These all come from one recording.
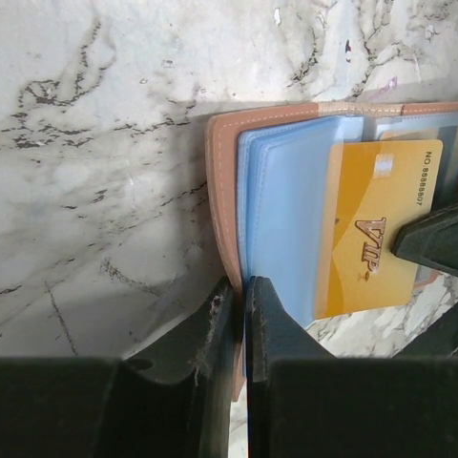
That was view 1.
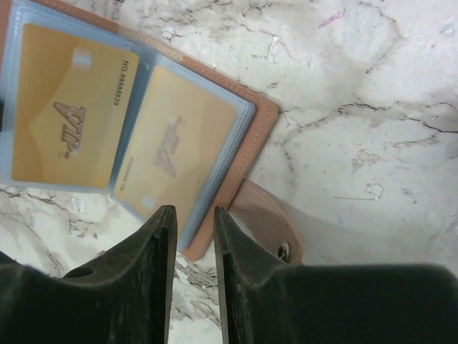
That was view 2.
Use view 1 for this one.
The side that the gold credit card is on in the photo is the right.
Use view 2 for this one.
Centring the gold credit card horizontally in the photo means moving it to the right.
